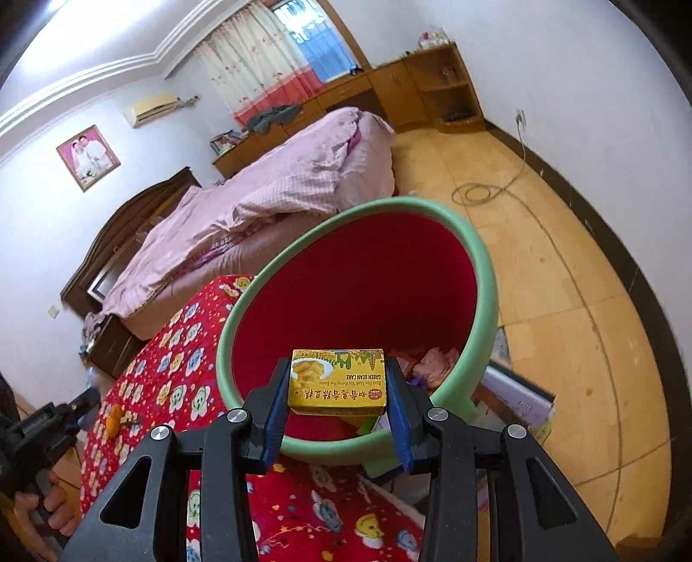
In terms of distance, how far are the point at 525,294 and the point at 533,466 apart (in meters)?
0.851

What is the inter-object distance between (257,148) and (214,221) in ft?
8.176

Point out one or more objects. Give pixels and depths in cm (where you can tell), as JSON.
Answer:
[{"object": "yellow green bean cake box", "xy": [337, 381], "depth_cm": 10.3}, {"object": "flat white package", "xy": [519, 398], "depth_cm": 28.9}, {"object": "cable", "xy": [480, 190]}]

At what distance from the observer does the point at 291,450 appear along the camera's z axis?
0.144 meters

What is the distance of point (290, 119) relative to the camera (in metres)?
2.491

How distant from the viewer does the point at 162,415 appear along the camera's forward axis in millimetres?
249

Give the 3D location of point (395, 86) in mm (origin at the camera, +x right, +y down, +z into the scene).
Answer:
(534, -2047, 1983)

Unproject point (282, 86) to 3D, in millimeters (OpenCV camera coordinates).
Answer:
(-688, -2492, 2408)

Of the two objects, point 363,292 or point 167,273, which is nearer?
point 363,292

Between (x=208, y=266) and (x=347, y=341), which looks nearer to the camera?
(x=347, y=341)

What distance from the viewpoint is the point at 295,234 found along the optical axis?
2.465 ft

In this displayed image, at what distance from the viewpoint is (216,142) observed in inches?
117.22

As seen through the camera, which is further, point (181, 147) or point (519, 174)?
point (181, 147)

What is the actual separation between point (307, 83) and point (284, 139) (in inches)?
30.19

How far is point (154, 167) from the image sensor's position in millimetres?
2177

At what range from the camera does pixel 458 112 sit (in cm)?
177.9

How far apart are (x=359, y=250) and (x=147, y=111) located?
342.6cm

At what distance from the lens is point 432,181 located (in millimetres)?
1445
